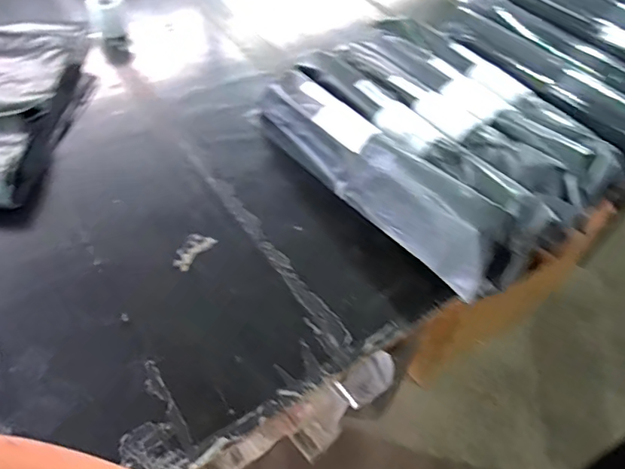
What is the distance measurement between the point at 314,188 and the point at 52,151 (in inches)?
17.23

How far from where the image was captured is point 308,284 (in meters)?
0.68

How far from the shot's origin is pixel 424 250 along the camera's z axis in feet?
2.29

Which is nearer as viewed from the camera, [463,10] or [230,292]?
[230,292]

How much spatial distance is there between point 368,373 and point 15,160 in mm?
834

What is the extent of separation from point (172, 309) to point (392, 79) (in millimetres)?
550

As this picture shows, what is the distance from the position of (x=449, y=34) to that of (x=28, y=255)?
2.929ft

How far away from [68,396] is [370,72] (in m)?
0.69

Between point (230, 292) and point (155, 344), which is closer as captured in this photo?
point (155, 344)

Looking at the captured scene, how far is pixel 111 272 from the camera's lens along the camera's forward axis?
2.200 feet

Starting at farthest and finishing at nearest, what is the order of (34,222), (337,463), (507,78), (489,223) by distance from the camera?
(337,463)
(507,78)
(34,222)
(489,223)

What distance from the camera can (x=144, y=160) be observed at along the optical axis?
2.618 ft

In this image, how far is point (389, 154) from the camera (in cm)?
72.4

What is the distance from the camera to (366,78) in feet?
2.79

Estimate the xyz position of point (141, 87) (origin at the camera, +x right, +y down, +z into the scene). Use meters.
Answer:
(-0.330, -0.285, 0.949)

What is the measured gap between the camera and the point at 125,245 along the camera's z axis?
70.3cm

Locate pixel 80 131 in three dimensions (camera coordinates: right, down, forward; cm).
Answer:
(-39.9, -17.7, 84.6)

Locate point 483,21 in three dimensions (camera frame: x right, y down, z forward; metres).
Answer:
(0.373, -0.463, 1.069)

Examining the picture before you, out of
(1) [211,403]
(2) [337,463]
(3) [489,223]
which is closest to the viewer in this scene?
(1) [211,403]

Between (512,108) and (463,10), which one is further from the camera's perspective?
(463,10)

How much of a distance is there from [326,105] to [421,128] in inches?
6.14

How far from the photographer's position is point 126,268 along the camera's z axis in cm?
67.3

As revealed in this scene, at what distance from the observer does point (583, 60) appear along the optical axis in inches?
39.32
